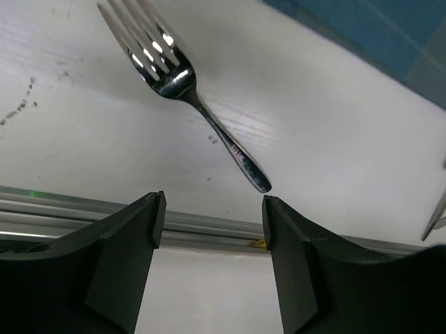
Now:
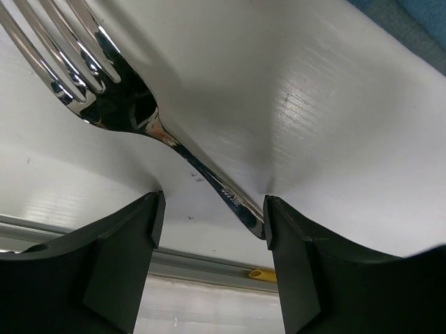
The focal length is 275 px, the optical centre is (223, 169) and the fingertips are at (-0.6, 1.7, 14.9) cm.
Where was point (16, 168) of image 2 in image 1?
[93, 148]
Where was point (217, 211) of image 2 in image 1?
[228, 169]
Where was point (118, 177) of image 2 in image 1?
[161, 145]
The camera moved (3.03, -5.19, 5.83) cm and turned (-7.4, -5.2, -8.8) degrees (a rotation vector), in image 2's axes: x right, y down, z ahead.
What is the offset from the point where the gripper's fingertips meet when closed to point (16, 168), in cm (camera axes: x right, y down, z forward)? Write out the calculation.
Match in image 1: (93, 148)
Lens distortion: small
With the camera's turn undone = (93, 148) rotated by (7.4, 5.2, 8.8) degrees = (127, 96)
Disparity in x = 127 - 16 = 111 px
Pixels from centre = 127 - 223 = -96 px
Depth = (focal length × move right - pixels from centre × move ahead) / disparity = (275 × 3.03 - (-96) × 5.83) / 111 = (833.25 - (-559.68)) / 111 = 1392.93 / 111 = 12.5 cm
Right of the camera = (x - centre x) × depth / focal length = (16 - 223) × 12.5 / 275 = -9.4 cm
Down from the camera = (y - centre y) × depth / focal length = (168 - 169) × 12.5 / 275 = 0.0 cm
From the fingertips = (right, down, depth) - fingertips = (-9.4, 0.0, 12.5) - (-0.6, 1.7, 14.9) = (-8.8, -1.7, -2.4) cm
Between the fingers? no
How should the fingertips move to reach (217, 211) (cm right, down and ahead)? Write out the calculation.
Match in image 1: (228, 169)
Lens distortion: small
With the camera's turn undone = (228, 169) rotated by (7.4, 5.2, 8.8) degrees = (256, 136)
Disparity in y = 136 - 211 = -75 px
Pixels from centre = 136 - 169 = -33 px
Depth = (focal length × move down - pixels from centre × move ahead) / disparity = (275 × (-5.19) - (-33) × 5.83) / (-75) = (-1427.25 - (-192.39)) / (-75) = -1234.86 / (-75) = 16.5 cm
Right of the camera = (x - centre x) × depth / focal length = (217 - 223) × 16.5 / 275 = -0.4 cm
Down from the camera = (y - centre y) × depth / focal length = (211 - 169) × 16.5 / 275 = 2.5 cm
From the fingertips = (right, down, depth) - fingertips = (-0.4, 2.5, 16.5) - (-0.6, 1.7, 14.9) = (0.2, 0.8, 1.6) cm
Between the fingers? maybe
